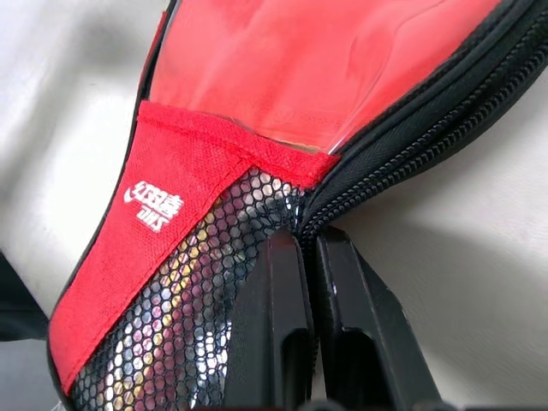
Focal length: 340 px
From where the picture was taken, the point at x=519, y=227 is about 3.5 inches away.
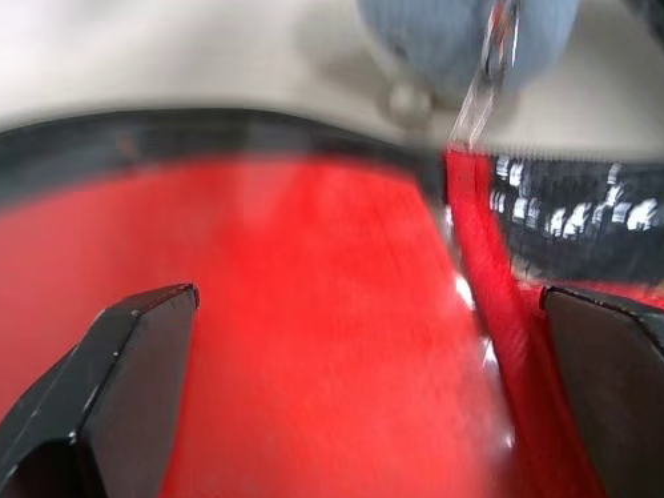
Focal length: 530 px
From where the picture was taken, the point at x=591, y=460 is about 3.4 inches away.
